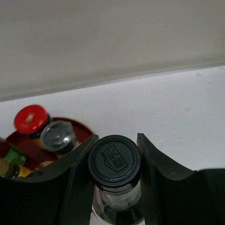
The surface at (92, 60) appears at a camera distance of 0.535 metres.
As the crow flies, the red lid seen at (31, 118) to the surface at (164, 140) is 0.306 metres.
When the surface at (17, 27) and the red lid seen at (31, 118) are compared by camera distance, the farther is the surface at (17, 27).
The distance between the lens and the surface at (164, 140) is 0.454 metres.
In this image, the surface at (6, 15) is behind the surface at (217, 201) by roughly 0.380 metres.
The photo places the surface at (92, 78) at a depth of 0.603 metres.
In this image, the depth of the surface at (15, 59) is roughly 0.510 metres.
